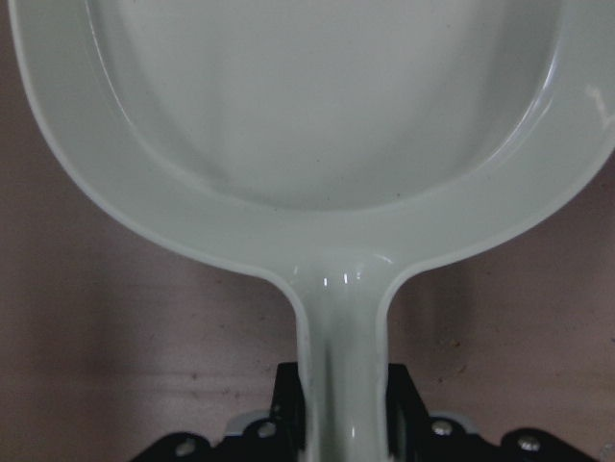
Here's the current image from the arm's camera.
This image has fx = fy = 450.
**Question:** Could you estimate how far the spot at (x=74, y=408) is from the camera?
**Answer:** 10.0 in

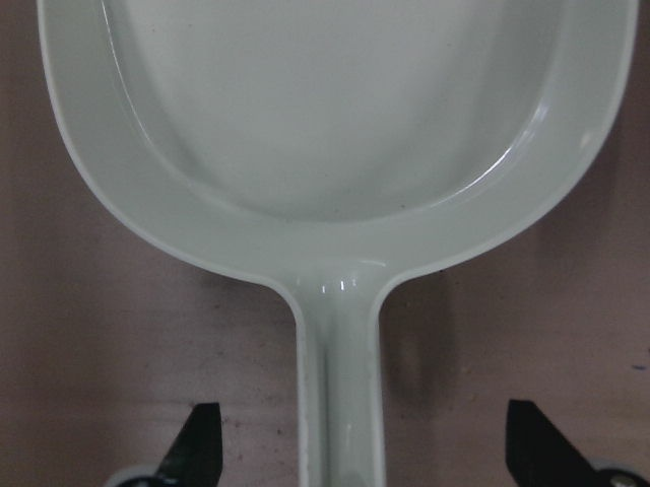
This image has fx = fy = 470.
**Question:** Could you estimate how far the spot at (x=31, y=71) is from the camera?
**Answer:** 9.0 in

